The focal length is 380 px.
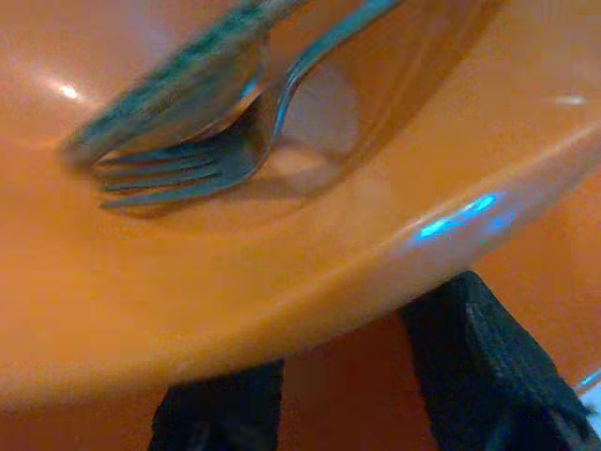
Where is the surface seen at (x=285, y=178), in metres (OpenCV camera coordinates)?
(-0.005, -0.012, 0.097)

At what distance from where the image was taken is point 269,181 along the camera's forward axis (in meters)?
0.10

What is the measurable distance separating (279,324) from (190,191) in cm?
4.7

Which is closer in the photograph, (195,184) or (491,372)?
(491,372)

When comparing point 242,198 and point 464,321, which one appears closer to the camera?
point 464,321

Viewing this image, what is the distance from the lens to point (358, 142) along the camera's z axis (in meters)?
0.10

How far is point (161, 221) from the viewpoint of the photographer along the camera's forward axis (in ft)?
0.31

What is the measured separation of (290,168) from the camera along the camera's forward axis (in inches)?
3.90

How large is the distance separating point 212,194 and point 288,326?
0.04 metres

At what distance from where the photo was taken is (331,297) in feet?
0.22

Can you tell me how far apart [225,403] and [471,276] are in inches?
1.90

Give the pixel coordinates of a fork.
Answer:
(202, 154)

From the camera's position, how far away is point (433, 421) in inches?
2.56

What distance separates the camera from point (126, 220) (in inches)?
3.79

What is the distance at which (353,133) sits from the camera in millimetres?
98

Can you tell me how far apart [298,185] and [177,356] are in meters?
0.05

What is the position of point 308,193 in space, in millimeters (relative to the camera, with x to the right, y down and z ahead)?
(1, -8, 94)
